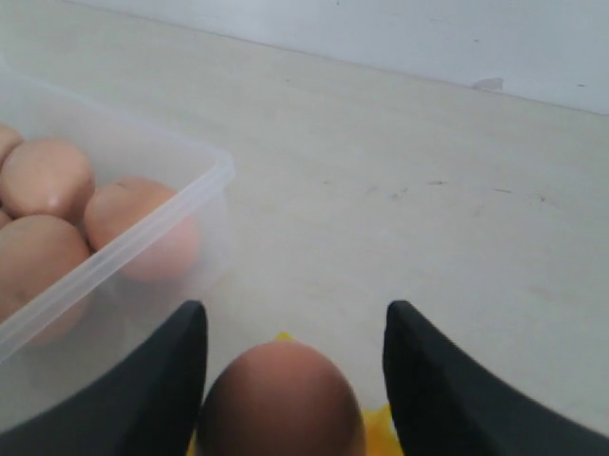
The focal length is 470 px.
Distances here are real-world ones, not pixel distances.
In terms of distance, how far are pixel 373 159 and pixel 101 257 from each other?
0.597 ft

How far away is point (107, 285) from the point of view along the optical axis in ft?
0.523

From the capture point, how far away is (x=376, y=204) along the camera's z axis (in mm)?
256

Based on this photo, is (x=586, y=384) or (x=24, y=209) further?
(x=24, y=209)

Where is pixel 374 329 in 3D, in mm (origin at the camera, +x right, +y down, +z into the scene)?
(30, 50, 195)

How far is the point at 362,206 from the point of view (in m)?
0.256

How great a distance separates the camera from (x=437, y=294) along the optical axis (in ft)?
0.677

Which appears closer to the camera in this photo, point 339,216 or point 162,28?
point 339,216

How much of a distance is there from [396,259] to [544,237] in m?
0.073

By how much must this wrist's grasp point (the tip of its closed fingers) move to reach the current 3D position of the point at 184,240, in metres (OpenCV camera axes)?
(-0.045, -0.019, 0.058)

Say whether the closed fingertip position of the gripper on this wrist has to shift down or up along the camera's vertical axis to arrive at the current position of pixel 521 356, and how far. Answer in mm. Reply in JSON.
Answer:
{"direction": "down", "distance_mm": 25}

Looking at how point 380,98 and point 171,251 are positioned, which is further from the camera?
point 380,98

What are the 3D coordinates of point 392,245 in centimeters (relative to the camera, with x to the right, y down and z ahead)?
(4.4, 1.9, 23.1)

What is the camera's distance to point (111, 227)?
0.192m

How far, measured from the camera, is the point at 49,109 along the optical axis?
27.0 cm

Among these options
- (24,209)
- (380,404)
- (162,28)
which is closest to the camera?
(380,404)

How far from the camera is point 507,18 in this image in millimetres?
309

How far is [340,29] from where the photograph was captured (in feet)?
1.280

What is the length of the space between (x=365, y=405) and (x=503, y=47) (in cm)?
26.1

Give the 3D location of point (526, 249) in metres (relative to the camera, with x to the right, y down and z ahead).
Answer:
(0.105, 0.020, 0.223)

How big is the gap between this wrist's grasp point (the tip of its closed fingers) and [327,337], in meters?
0.077

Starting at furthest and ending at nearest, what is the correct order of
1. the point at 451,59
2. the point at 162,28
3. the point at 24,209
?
the point at 162,28 → the point at 451,59 → the point at 24,209

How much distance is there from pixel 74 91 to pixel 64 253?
258mm

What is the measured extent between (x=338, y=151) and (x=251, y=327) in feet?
0.458

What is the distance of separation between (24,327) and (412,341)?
0.356 feet

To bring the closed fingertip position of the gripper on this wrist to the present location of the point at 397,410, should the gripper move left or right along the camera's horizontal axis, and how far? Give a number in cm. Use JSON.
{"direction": "right", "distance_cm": 2.2}

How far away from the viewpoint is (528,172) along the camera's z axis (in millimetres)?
267
